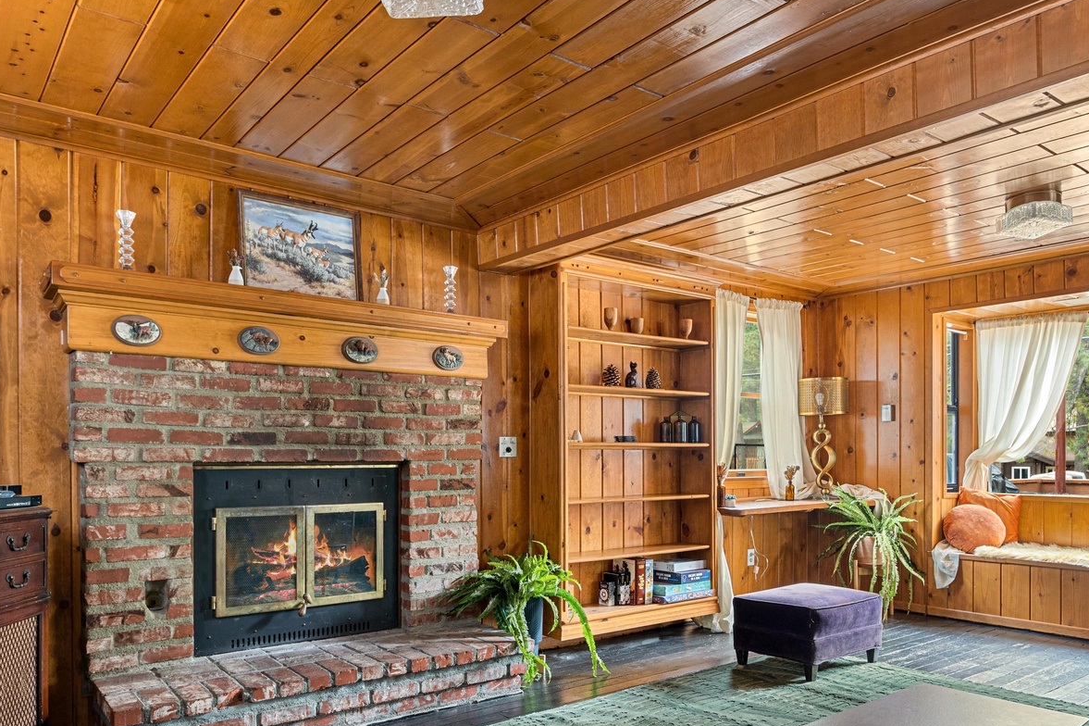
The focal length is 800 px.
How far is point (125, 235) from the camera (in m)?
3.359
